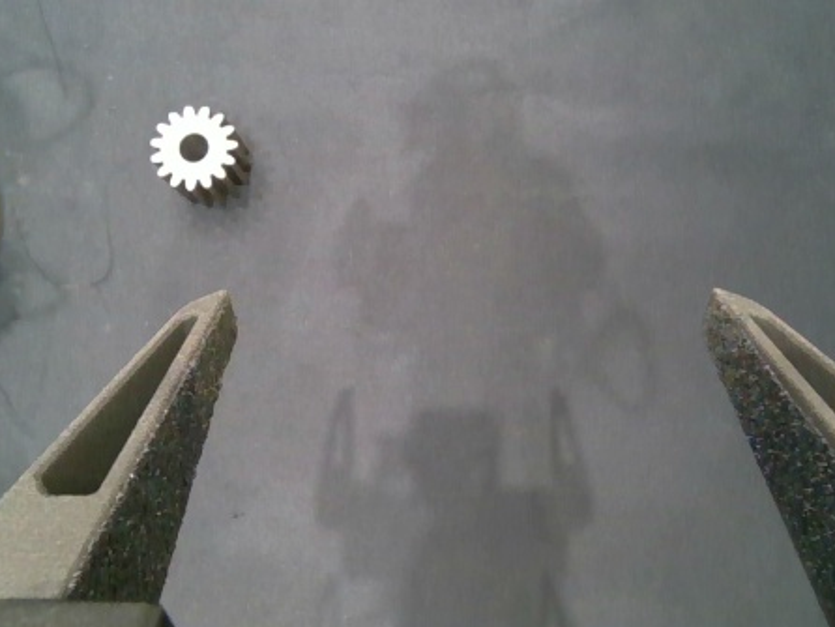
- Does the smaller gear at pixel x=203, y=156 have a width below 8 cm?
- Yes.
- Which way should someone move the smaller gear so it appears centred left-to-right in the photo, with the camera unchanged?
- Right.
